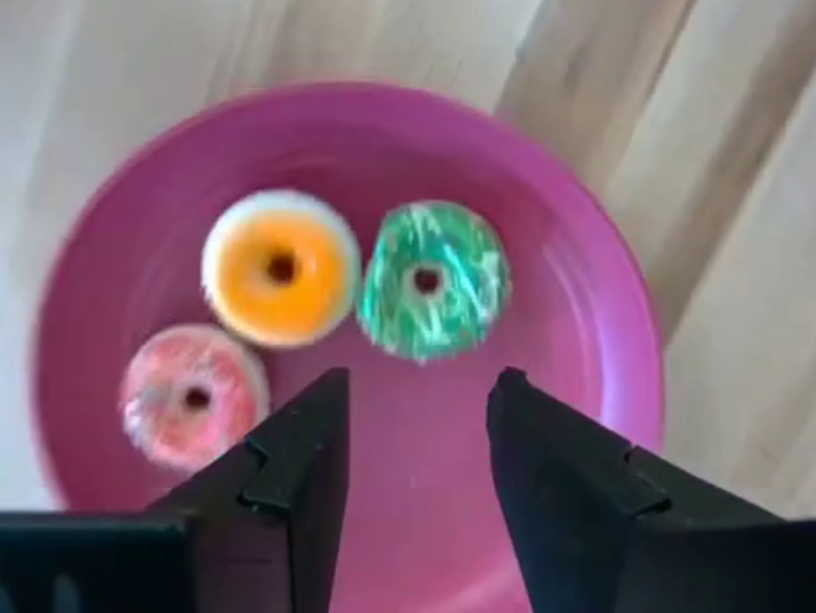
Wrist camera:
finger alignment to the magenta plate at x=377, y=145 ... left 1.0 centimeters; up 3.9 centimeters
fingertip move to the orange donut at x=283, y=251 ... left 4.0 centimeters; up 0.8 centimeters; forward 8.1 centimeters
the green donut at x=436, y=283 along-axis offset from the fingertips ... 7.7 centimeters
